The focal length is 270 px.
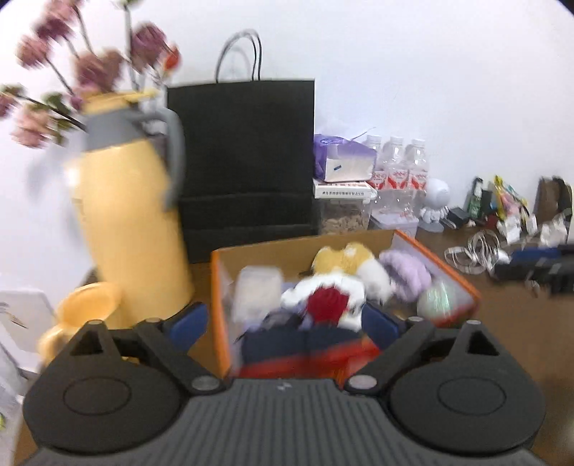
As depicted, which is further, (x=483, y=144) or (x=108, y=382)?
(x=483, y=144)

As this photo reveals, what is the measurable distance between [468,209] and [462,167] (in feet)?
0.461

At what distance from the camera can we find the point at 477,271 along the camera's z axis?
17.70 inches

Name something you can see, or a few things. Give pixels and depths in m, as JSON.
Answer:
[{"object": "yellow cup", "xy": [85, 304], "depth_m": 0.275}, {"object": "red flower", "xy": [328, 303], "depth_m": 0.337}]

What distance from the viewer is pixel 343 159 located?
42.3 centimetres

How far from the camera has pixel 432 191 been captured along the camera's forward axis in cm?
58.4

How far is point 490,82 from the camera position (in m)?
0.507

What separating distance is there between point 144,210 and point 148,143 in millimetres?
85

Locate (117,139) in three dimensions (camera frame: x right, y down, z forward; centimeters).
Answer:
(-19.2, -11.5, 24.9)

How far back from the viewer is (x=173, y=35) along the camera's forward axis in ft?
1.221

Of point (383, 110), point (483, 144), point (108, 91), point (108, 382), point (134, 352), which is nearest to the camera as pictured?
point (108, 382)

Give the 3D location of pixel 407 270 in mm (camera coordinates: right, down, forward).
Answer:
(184, 46, 374)

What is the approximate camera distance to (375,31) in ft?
1.399

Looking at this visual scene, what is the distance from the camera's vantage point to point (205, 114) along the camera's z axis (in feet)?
1.259

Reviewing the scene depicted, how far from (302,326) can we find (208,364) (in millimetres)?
125

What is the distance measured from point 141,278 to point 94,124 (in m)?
0.202

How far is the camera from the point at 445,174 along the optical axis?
2.051 feet

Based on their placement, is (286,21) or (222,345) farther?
(286,21)
